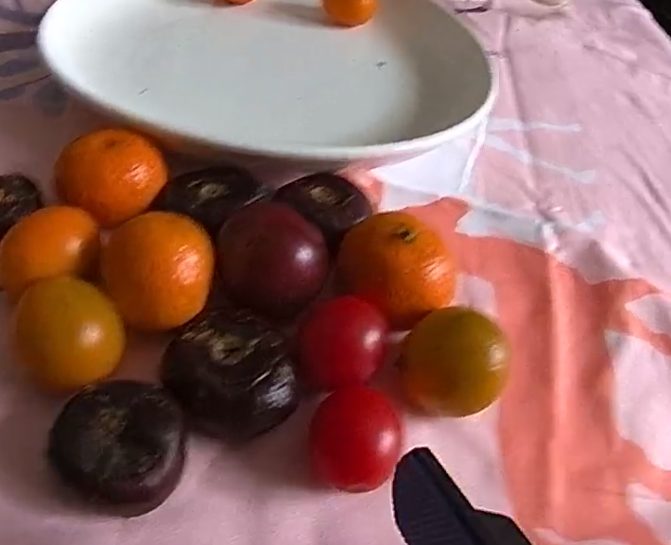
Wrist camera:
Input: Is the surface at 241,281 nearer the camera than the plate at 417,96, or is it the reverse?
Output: The surface at 241,281.
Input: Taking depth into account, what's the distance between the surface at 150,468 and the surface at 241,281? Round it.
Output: 7 centimeters.
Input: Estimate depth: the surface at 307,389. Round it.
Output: 19 centimeters.
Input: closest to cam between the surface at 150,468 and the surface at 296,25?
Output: The surface at 150,468.
